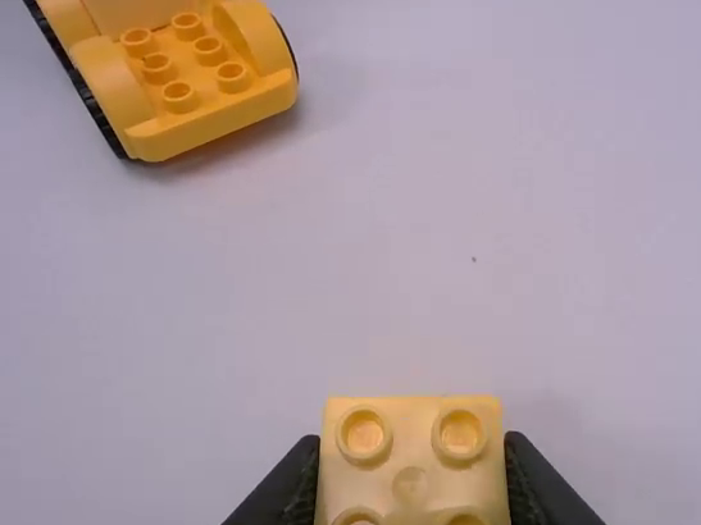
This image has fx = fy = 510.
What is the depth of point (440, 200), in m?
0.153
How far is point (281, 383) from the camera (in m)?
0.120
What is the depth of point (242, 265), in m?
0.137
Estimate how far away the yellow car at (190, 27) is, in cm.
14.5
